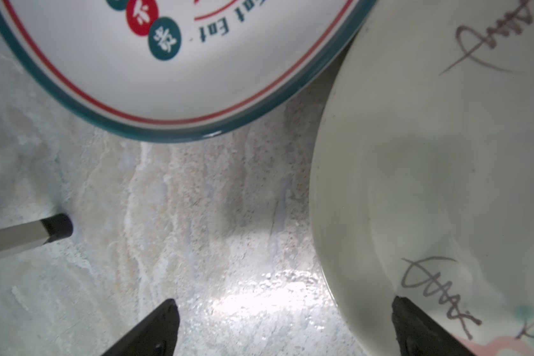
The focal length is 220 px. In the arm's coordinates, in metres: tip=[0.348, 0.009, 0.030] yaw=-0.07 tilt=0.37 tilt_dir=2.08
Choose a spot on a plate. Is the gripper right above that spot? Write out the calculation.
Plate: at (164, 70)
Going straight down, the gripper lands at: (291, 278)
Offset right in the image: about -0.063 m
Offset up in the image: about 0.102 m
Image right, in the arm's axes = (cos(yaw), sin(yaw)) = (cos(-0.07), sin(-0.07)) = (0.998, -0.070)
Image up, in the arm's axes = (-sin(yaw), cos(yaw)) = (0.070, 0.998)
Move = offset right * image right + offset up * image up = -0.063 * (0.998, -0.070) + 0.102 * (0.070, 0.998) = (-0.056, 0.106) m
New position = tip + move = (0.348, 0.009) + (-0.056, 0.106) = (0.292, 0.115) m
Length of the move = sqrt((-0.056)^2 + 0.106^2) = 0.120 m
Lined up (within 0.02 m)? 0.120 >= 0.02, so no
